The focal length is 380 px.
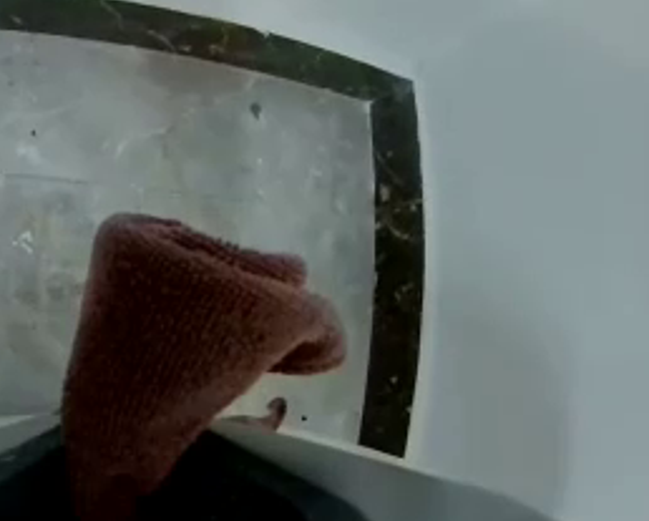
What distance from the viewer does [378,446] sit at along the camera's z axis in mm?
632

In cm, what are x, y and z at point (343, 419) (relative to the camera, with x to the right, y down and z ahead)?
(4.2, 25.7, 64.2)

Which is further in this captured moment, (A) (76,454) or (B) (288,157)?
(B) (288,157)

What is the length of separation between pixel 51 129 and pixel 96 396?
0.430m

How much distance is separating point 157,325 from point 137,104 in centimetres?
45.6

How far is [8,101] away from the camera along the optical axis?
31.6 cm

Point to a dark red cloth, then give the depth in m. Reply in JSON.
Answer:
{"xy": [179, 348], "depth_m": 0.073}

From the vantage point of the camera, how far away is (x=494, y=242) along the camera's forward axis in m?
0.527

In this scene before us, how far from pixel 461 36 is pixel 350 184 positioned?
27.8 centimetres

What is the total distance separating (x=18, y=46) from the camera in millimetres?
320

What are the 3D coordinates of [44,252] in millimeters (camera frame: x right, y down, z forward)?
(-312, -5, 350)

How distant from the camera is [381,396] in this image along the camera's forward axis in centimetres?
64.3

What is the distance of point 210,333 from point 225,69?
1.752 ft

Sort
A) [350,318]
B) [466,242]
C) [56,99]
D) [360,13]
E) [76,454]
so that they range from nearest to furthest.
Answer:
[76,454], [56,99], [360,13], [466,242], [350,318]

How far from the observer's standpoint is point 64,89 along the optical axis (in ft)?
1.184

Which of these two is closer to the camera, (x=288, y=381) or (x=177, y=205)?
(x=177, y=205)

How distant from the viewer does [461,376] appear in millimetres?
546

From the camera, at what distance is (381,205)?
0.670 meters
